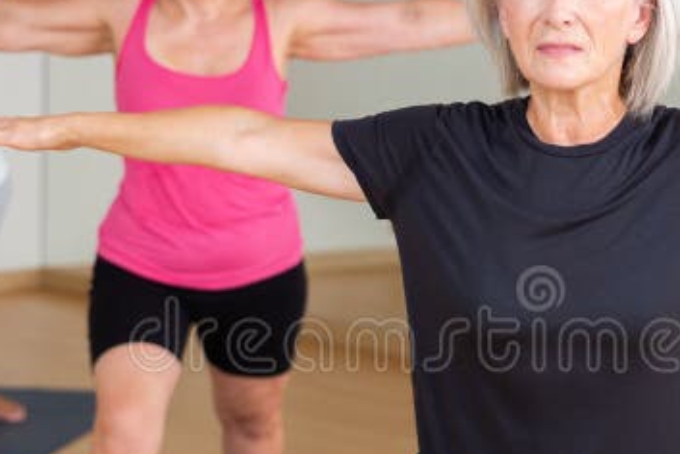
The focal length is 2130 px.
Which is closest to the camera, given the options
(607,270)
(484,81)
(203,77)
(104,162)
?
(607,270)

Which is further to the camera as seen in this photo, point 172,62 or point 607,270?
point 172,62

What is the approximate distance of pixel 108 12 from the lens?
3564 mm

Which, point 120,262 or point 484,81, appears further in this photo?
point 484,81

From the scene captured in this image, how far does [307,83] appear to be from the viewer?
6.68 metres

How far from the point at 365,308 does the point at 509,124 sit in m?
4.42

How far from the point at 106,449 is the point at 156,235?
36 centimetres

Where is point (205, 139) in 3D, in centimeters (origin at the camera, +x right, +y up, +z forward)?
(-14, 9, 228)

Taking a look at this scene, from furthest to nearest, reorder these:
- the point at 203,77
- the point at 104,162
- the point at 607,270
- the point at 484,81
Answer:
the point at 104,162, the point at 484,81, the point at 203,77, the point at 607,270

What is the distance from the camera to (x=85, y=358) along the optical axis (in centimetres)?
646

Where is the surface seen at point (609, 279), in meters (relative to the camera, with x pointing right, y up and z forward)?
(0.27, -0.05, 2.09)

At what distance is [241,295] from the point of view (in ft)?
11.7

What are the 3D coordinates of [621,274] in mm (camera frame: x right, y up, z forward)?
(277, -46, 2089)

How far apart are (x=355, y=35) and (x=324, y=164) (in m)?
1.39

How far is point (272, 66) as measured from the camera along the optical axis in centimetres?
351

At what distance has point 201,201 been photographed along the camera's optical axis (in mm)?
3483

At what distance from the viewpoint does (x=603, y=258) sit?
2092mm

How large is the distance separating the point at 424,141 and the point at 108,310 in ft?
4.35

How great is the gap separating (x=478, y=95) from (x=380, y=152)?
4.00 metres

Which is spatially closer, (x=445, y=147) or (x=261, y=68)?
(x=445, y=147)

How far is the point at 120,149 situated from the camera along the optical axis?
2258 millimetres

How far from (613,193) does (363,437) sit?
329 centimetres

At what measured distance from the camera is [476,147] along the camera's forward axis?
2185 mm
